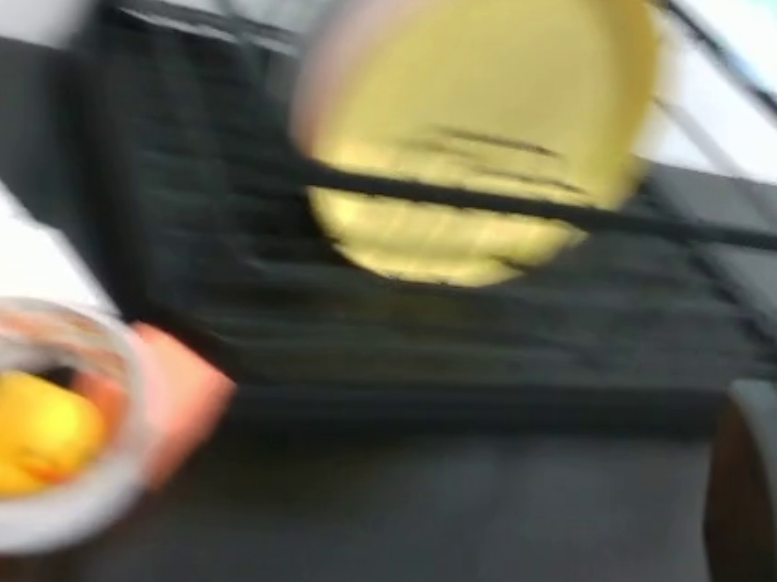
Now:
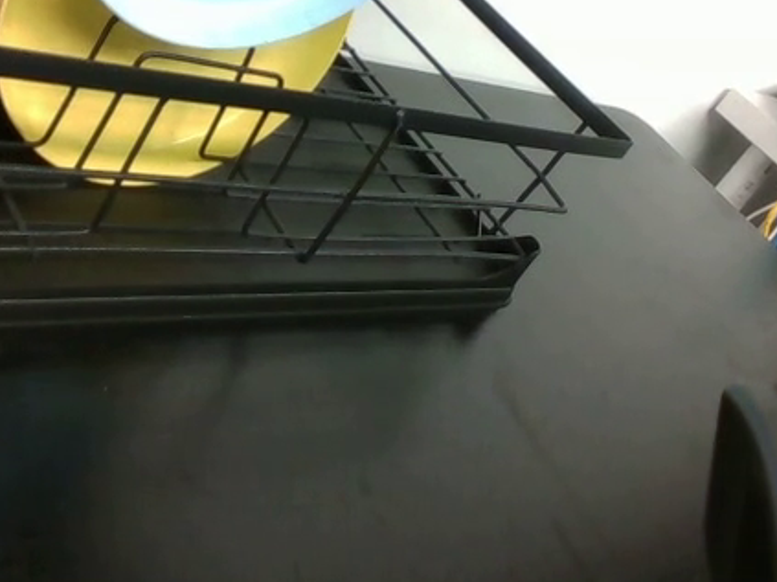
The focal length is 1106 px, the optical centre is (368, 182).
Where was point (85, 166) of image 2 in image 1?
[387, 267]
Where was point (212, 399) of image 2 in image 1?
[502, 500]
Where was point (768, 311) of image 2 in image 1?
out of view
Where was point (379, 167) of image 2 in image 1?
[660, 273]
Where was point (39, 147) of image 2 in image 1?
[349, 250]
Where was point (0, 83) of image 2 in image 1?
[321, 193]
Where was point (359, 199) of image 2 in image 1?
[641, 306]
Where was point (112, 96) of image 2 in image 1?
[415, 204]
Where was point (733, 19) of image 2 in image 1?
out of view
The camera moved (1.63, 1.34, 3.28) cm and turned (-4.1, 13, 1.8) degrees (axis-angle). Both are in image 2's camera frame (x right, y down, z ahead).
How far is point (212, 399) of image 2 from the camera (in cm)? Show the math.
In image 1: (502, 500)
Lens distortion: small
Without the rotation = (502, 500) rotated by (4.1, -13, -1.8) degrees = (258, 415)
Shift in x = 258 − 212 = 46 px
Pixels from centre = 258 − 368 = -110 px
Depth = (focal length × move right − pixels from centre × move ahead) / shift = (1106 × 1.63 − (-110) × 3.28) / 46 = (1802.78 − (-360.8)) / 46 = 2163.58 / 46 = 47.0 cm
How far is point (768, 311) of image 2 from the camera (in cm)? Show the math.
In image 1: out of view, so can't triangulate
Depth ≈ 92.2 cm
